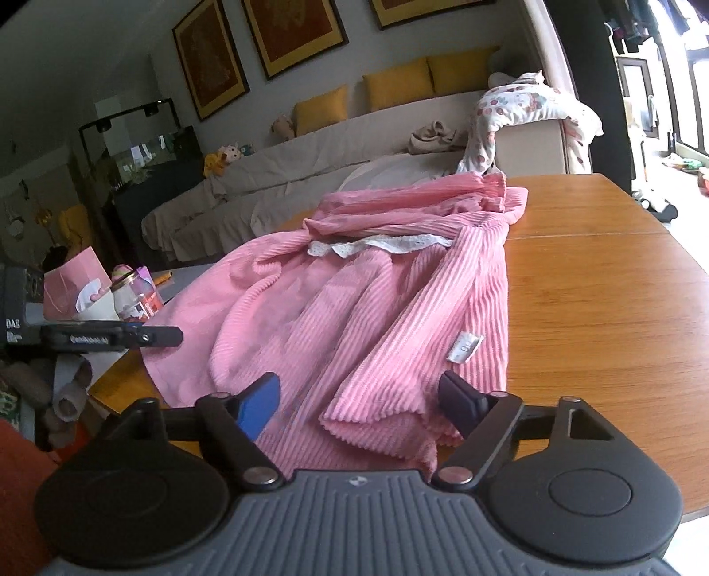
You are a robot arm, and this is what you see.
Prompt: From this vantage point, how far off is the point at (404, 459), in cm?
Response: 13.7 centimeters, roughly.

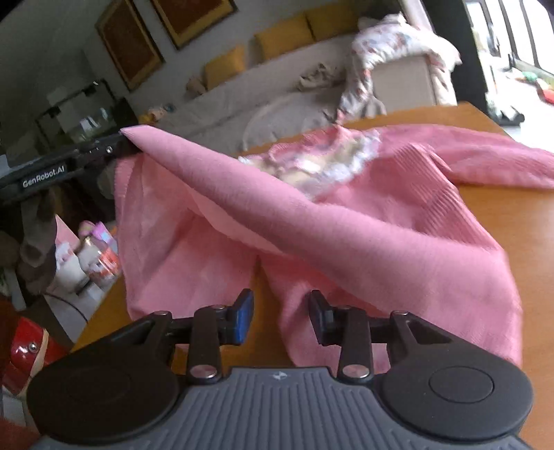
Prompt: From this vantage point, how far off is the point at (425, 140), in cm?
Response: 26.3 centimeters, roughly.

